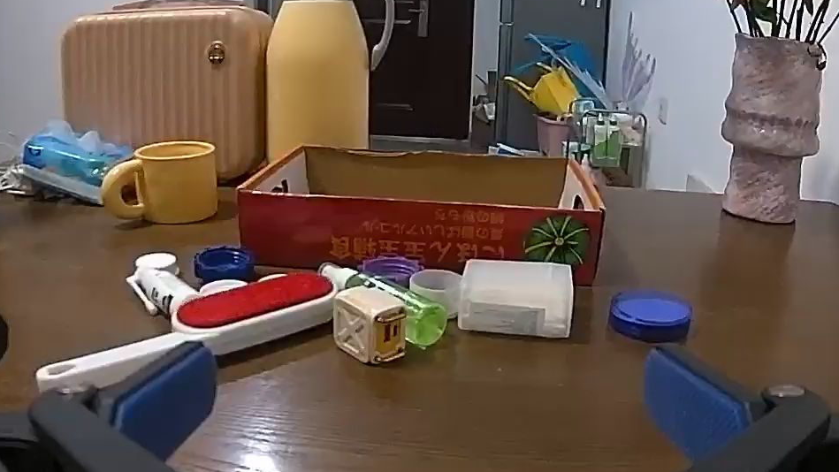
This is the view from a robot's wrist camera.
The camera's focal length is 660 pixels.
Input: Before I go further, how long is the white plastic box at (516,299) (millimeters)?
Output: 84 millimeters.
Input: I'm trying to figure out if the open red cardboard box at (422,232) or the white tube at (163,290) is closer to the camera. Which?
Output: The white tube.
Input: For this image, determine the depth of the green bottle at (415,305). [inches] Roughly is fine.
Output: 18 inches.
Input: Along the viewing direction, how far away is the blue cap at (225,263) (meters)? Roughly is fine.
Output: 0.57 meters.
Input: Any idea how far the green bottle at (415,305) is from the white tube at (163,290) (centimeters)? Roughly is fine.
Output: 20 centimeters.
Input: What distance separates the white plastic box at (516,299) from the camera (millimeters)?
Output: 476 millimeters.
